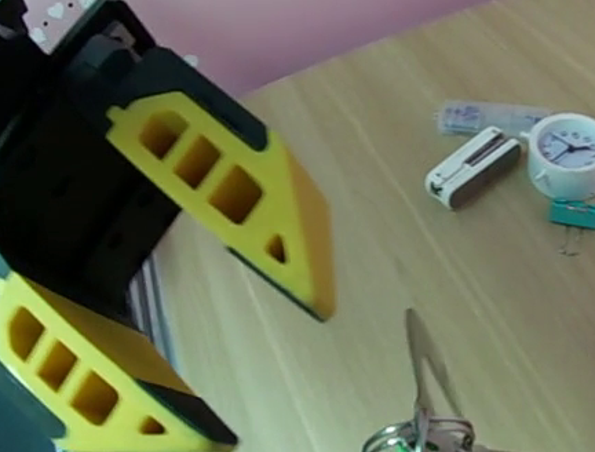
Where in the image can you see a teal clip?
(577,212)

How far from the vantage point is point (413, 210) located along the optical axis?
0.577 m

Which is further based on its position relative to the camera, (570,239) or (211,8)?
(211,8)

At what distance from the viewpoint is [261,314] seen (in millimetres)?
551

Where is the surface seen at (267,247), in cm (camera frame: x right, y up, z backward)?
(-0.6, -0.5, -12.5)

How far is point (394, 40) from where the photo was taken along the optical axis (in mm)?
765

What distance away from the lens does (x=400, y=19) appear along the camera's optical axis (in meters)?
0.839

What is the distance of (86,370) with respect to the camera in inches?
4.81

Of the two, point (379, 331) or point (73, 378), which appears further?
point (379, 331)

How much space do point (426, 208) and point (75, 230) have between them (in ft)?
1.499

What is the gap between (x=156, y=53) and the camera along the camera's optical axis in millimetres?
137

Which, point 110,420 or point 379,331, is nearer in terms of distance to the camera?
point 110,420

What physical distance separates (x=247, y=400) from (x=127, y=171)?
1.222 ft

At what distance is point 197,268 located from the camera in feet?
2.003

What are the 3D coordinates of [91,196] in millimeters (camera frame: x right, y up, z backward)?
(-61, 8, -162)

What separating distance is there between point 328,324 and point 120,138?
0.412m

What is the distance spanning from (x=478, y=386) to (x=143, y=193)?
364 mm

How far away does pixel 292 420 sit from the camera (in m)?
0.476

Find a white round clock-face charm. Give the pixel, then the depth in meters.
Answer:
(570, 155), 0.524 meters

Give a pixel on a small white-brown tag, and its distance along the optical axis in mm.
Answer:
[471,167], 556 mm
